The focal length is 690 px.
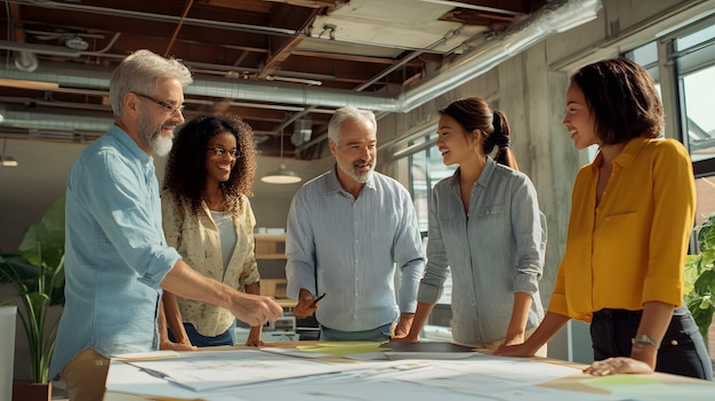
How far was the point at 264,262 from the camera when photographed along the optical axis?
36.8ft

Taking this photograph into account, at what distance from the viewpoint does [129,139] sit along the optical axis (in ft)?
5.94

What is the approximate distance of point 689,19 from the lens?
4.59m

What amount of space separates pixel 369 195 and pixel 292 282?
1.42 feet

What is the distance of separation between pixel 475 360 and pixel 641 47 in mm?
4440

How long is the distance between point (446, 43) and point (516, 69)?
0.75m

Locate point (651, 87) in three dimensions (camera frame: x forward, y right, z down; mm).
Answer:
(1561, 665, -256)

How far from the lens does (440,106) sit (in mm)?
7703

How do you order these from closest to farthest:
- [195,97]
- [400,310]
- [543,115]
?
1. [400,310]
2. [543,115]
3. [195,97]

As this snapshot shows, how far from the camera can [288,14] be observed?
6.04m

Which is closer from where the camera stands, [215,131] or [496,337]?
[496,337]

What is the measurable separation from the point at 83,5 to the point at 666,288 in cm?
522

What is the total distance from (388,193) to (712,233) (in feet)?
4.77

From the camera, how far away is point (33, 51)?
602 centimetres

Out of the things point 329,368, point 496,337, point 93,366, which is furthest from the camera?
point 496,337

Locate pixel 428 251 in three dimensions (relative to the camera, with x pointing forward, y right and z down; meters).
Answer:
(2.32, 0.24, 0.17)

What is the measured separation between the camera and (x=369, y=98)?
7129 millimetres

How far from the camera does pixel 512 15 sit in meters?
5.80

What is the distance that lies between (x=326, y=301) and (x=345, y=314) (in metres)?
0.09

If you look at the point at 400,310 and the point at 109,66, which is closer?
the point at 400,310

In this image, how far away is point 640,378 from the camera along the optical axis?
1147mm

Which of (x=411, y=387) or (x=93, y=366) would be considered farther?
(x=93, y=366)

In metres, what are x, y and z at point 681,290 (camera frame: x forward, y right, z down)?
(1.35, 0.64, 0.18)
